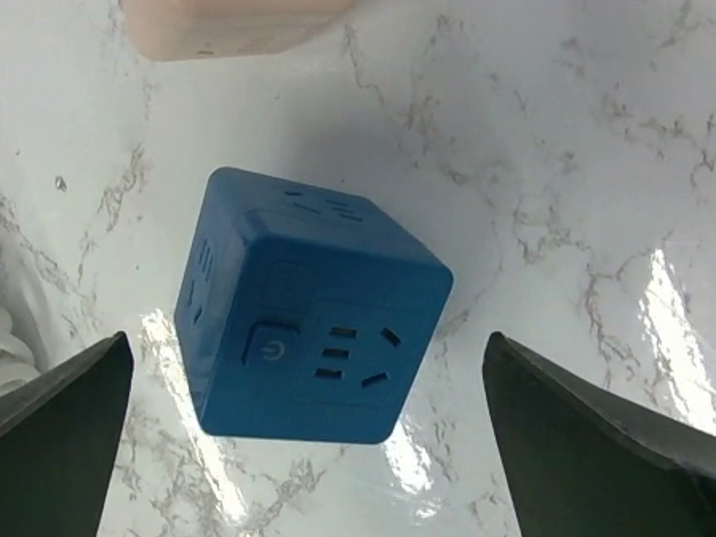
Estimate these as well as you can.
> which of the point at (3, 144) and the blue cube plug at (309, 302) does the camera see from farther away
That would be the point at (3, 144).
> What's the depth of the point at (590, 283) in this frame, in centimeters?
20.2 centimeters, roughly.
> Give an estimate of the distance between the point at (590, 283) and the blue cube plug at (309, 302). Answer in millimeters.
The distance is about 97 millimeters.
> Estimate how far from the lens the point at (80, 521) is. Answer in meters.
Around 0.114 meters.
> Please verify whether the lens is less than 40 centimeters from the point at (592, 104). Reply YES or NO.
YES
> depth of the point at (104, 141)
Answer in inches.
9.8 inches from the camera.
